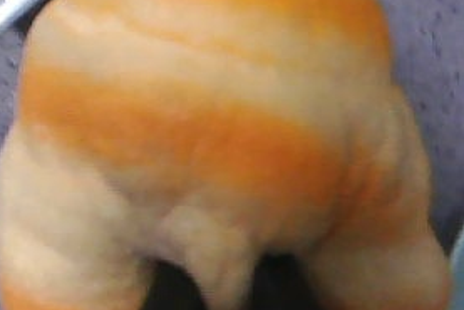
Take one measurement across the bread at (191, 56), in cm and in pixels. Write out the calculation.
Physical span ~ 5.9 cm
Edges: (20, 78), (388, 32)
Apparent span = sqrt((388 - 20)**2 + (78 - 32)**2) = 371 px
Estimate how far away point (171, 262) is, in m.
0.11
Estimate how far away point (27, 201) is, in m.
0.12
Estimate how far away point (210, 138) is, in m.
0.11
